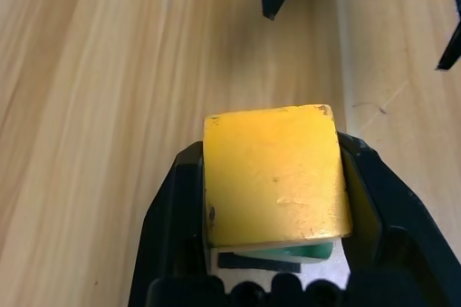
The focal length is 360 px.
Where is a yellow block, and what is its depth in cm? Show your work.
Location: (274, 177)
Opposite edges: (268, 110), (281, 246)
Span in pixels = √((281 − 268)² + (246 − 110)²) = 137 px
True span ≈ 4.4 cm
Distance from the camera = focal length × true span / span in pixels = 360 × 4.4 / 137 = 11.6 cm
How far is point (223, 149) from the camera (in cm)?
11.7
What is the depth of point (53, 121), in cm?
26.3
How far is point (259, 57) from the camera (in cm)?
27.6
